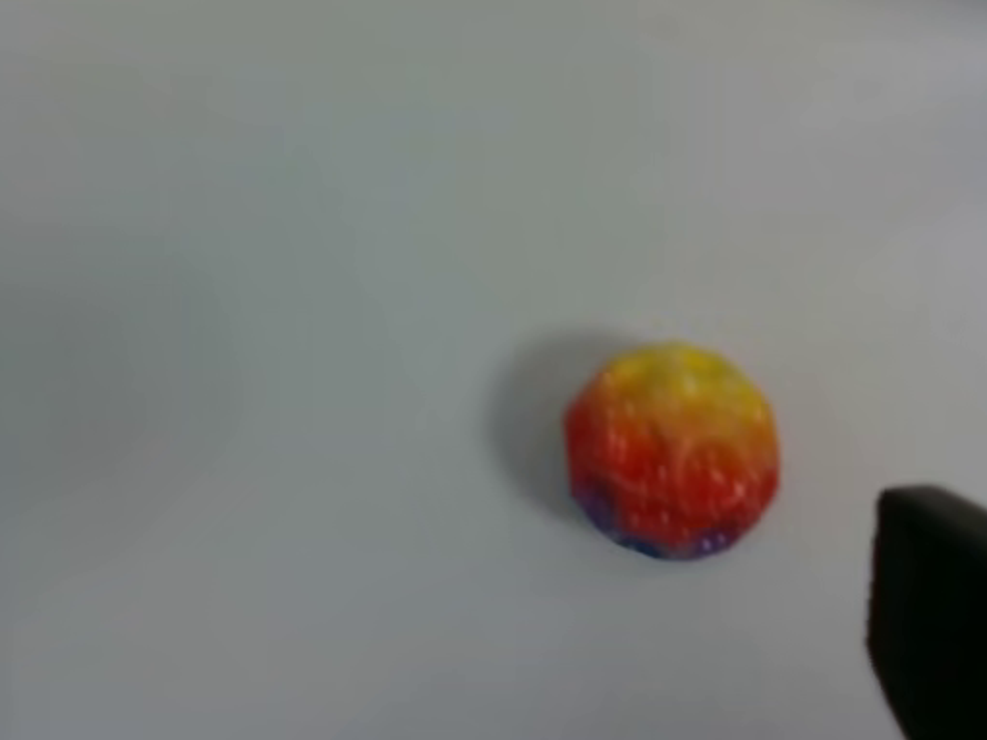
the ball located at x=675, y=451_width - 6.6 cm
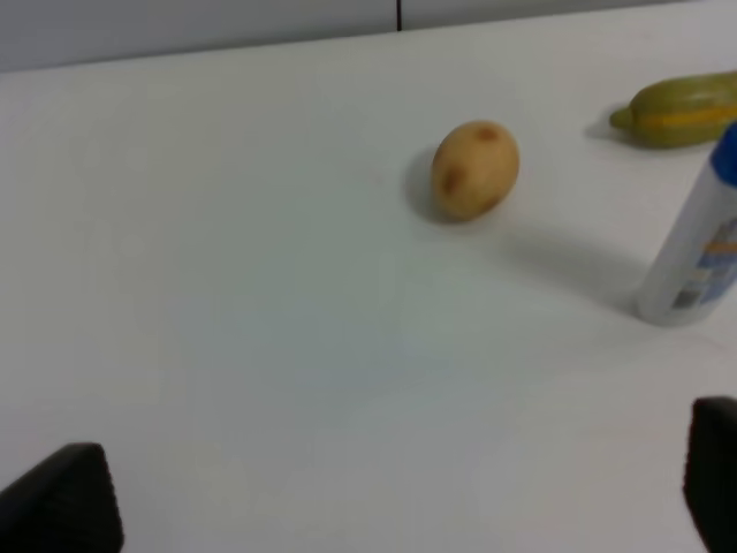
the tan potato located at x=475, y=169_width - 5.8 cm
